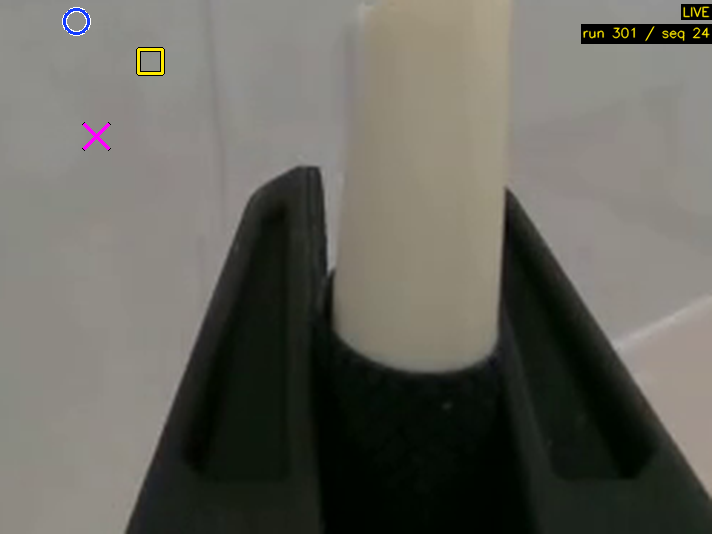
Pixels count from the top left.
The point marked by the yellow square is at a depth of 49 cm.
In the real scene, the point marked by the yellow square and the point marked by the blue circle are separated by 5 cm, point to point.
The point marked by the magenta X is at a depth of 49 cm.
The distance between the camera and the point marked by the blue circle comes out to 46 cm.
